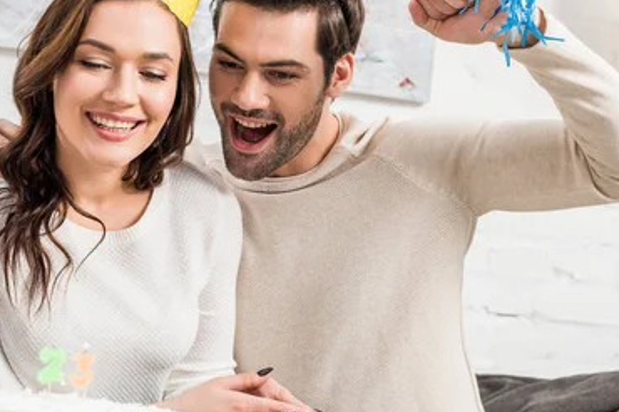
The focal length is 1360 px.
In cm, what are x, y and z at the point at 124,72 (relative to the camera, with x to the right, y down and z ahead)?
(-26, -18, 189)

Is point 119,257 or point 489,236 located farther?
point 489,236

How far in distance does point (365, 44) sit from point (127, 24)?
4.56ft

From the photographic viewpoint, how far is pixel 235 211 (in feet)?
6.89

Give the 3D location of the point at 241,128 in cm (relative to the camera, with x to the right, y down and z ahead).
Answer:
(-11, -12, 213)

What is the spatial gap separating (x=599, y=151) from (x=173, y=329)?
2.20 feet

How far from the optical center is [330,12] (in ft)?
7.24

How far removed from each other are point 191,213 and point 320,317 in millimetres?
252

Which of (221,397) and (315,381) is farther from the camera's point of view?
(315,381)

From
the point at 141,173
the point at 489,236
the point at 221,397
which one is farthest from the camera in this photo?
the point at 489,236

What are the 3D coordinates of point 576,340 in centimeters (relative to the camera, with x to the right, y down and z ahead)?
(66, 33, 336)

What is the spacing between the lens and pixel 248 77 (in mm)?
2100

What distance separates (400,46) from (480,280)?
61cm

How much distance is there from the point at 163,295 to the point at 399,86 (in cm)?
145

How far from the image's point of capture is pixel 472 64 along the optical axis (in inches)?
130

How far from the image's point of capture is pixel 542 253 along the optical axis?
336cm

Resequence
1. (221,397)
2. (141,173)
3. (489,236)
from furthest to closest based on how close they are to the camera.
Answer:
(489,236) → (141,173) → (221,397)

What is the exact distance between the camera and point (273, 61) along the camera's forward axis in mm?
2110

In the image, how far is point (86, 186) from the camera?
1990 millimetres

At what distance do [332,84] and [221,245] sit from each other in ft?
1.19

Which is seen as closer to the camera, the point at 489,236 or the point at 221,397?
the point at 221,397

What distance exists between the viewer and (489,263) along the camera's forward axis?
3.34 meters

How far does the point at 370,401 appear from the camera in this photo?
2.04 m
